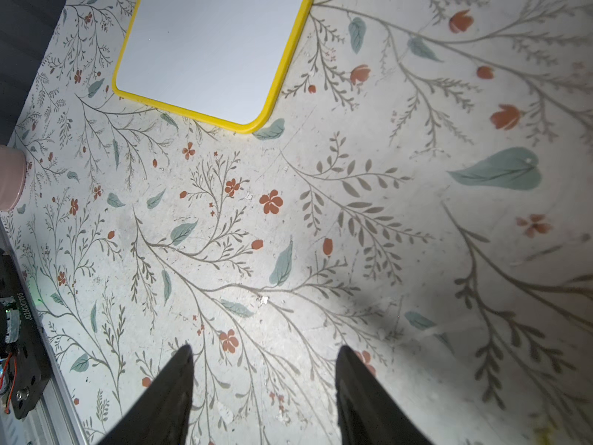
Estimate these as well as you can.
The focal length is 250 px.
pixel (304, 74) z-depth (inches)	6.8
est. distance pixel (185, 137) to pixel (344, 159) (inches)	5.5
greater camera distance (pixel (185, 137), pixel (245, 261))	pixel (185, 137)
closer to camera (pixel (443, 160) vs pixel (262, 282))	pixel (443, 160)
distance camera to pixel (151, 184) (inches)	8.5
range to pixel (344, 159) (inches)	6.2
